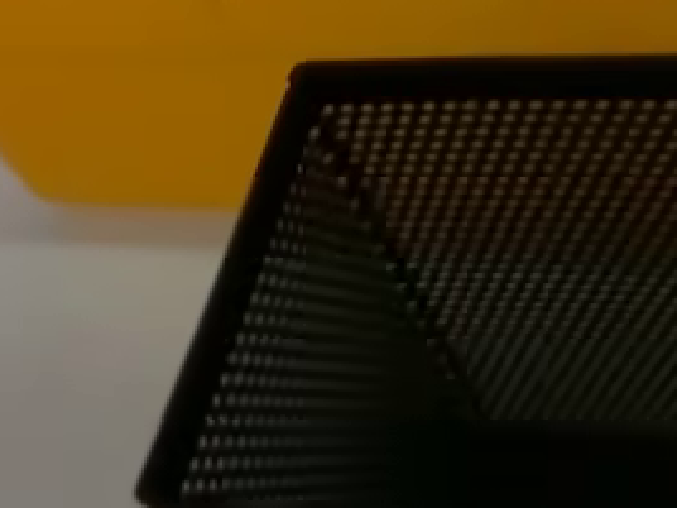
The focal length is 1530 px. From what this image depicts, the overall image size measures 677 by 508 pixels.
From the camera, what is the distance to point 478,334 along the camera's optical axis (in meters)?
0.265

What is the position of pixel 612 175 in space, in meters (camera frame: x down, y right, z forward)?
(-0.011, 0.040, 0.221)

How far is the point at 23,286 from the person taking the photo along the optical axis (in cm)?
37.3

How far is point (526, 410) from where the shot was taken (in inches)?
11.20

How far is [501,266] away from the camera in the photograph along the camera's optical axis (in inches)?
9.74

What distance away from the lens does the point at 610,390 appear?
272 mm

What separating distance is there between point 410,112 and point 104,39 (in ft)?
0.343

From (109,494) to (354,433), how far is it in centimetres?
10.5

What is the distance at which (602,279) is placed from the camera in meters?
0.243

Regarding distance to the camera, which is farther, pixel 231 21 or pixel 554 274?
pixel 231 21

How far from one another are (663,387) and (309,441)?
0.244 ft

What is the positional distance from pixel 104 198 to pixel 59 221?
17mm

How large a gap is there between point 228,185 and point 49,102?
0.043 meters

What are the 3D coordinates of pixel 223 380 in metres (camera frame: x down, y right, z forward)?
(0.016, -0.015, 0.201)

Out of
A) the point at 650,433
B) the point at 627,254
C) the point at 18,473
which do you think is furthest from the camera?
the point at 18,473

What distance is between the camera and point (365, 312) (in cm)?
24.0

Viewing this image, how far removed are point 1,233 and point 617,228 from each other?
200 mm

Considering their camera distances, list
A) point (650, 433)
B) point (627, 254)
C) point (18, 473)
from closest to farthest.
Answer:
point (627, 254) < point (650, 433) < point (18, 473)

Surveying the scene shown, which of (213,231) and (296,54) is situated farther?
(213,231)

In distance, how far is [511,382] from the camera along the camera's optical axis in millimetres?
276

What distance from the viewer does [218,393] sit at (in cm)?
20.0

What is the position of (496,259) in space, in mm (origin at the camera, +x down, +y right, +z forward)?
(1, 25, 246)

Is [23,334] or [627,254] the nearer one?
[627,254]
